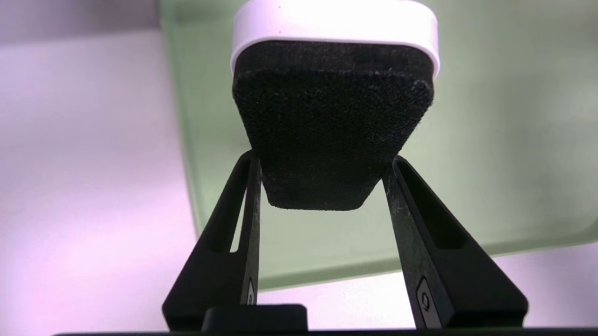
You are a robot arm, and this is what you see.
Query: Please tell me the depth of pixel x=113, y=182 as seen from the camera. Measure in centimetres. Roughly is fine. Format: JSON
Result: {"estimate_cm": 25}
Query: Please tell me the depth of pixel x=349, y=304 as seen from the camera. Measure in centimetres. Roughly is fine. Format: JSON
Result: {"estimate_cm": 28}
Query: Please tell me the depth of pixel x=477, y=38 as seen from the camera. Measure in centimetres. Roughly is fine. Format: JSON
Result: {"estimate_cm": 25}
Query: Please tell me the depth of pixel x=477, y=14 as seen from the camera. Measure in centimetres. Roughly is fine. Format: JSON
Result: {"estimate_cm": 25}
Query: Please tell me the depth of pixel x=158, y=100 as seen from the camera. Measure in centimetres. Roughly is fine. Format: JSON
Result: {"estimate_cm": 25}
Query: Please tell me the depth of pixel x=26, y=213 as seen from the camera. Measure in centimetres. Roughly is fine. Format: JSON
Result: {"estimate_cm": 25}
